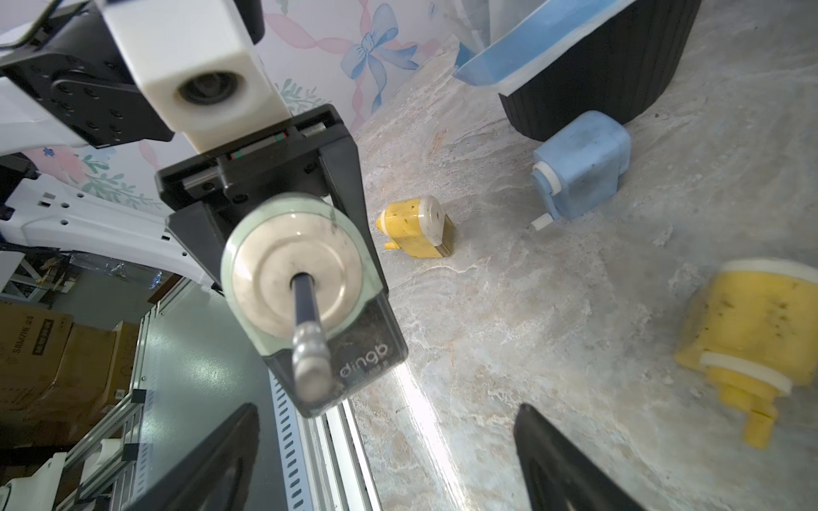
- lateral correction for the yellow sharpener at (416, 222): Right
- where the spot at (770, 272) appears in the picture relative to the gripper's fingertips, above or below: Above
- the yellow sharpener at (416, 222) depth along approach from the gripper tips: 0.25 m
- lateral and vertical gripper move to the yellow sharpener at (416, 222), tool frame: 0.03 m to the right / 0.03 m down
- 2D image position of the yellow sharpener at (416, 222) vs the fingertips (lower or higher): Higher
